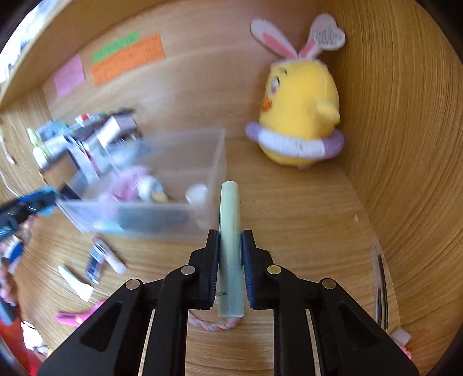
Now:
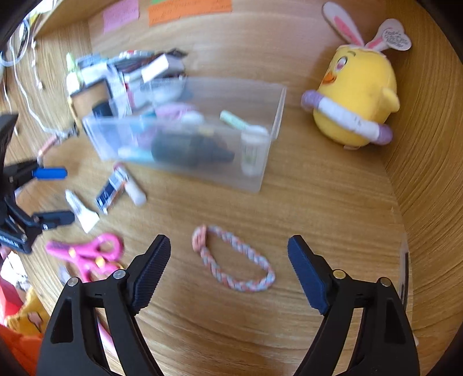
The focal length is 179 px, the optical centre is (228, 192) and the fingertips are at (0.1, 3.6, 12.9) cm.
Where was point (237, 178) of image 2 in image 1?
[196, 233]
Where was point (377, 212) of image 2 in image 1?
[339, 226]
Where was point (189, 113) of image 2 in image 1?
[144, 179]
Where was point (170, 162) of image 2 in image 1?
[137, 231]
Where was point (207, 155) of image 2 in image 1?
[164, 221]
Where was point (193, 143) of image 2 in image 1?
[150, 214]
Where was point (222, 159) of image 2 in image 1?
[178, 222]
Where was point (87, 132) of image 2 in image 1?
[64, 212]
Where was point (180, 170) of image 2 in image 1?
[146, 235]
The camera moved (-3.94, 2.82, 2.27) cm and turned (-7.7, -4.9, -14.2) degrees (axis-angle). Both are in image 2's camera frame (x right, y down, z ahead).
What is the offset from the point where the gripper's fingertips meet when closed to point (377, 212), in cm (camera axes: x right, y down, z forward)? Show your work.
Same point in image 1: (339, 226)
Lens distortion: too large to triangulate
Depth by eye ≈ 16.2 cm
Right of the camera ≈ 18.3 cm
Down from the camera ≈ 2.5 cm
Offset = (right, down, depth) - fingertips = (18.3, 2.5, 16.2) - (0.1, 3.6, 12.9) = (18.2, -1.1, 3.3) cm
Between the fingers? no
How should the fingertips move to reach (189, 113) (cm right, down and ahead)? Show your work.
Same point in image 1: (144, 179)
Lens distortion: too large to triangulate
Depth by eye ≈ 22.7 cm
Right of the camera ≈ -5.4 cm
Down from the camera ≈ -10.9 cm
Offset = (right, down, depth) - fingertips = (-5.4, -10.9, 22.7) - (0.1, 3.6, 12.9) = (-5.5, -14.5, 9.8) cm
Between the fingers? no
